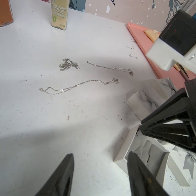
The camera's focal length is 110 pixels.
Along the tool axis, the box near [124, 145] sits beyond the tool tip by 7.7 cm.
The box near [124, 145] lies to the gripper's right.
